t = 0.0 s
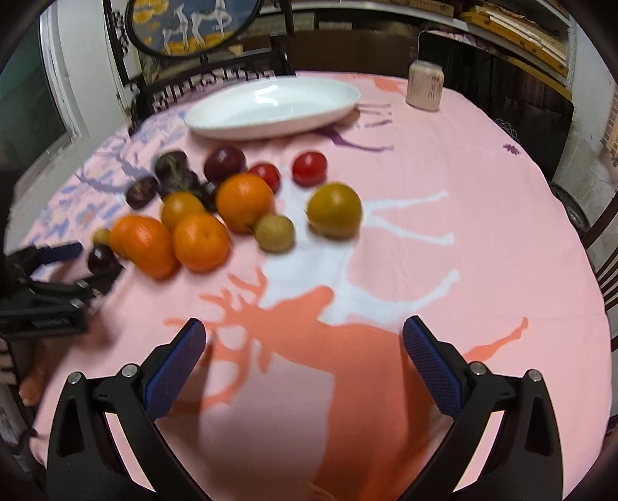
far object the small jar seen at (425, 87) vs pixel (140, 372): small jar seen at (425, 87)
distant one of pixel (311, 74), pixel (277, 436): pixel (311, 74)
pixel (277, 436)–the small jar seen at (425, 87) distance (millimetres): 477
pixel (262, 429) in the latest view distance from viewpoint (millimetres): 92
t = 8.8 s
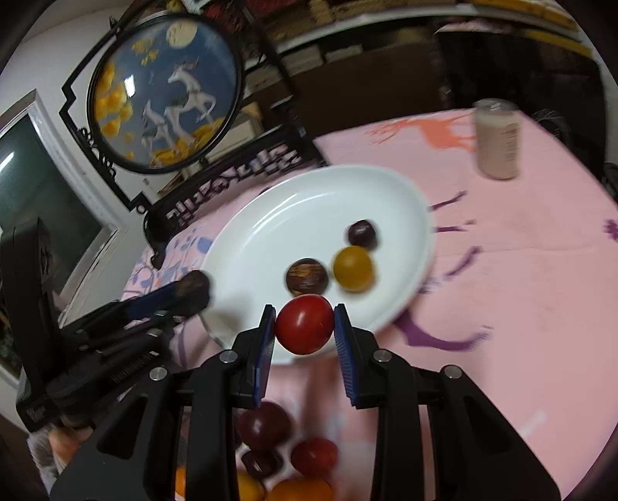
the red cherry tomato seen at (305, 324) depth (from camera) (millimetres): 109
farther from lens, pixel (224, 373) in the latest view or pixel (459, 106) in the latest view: pixel (459, 106) in the latest view
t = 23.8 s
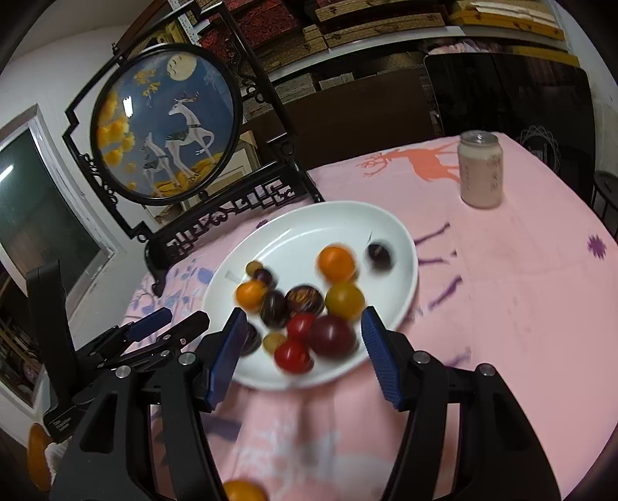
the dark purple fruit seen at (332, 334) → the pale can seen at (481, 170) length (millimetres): 251
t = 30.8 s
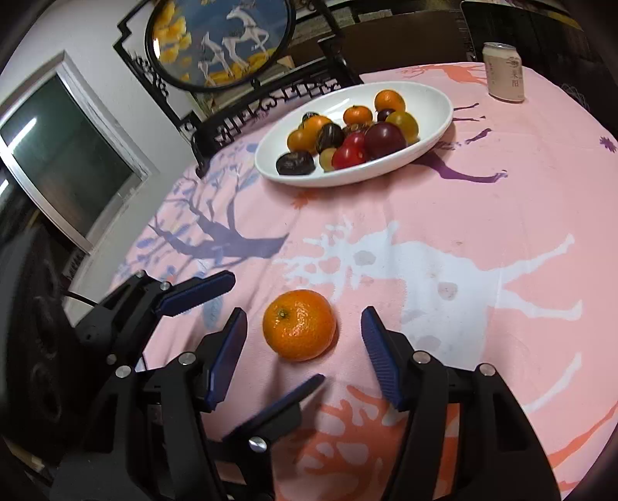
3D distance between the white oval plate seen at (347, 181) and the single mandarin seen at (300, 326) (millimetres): 131
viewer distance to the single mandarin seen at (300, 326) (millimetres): 128
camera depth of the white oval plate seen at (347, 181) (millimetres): 199
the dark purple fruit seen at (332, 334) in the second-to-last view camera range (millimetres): 173
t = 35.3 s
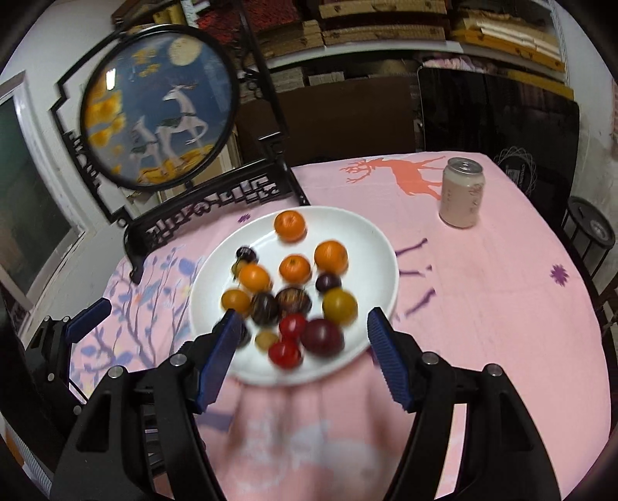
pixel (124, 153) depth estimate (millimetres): 304
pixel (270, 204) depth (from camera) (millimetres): 455
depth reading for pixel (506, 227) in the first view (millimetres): 156
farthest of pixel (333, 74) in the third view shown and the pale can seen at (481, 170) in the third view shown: pixel (333, 74) in the third view shown
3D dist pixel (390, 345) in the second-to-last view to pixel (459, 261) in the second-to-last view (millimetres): 90
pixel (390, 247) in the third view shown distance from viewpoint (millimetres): 247
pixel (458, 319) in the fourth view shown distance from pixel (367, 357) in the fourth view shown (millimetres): 59
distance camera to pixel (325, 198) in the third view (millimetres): 422
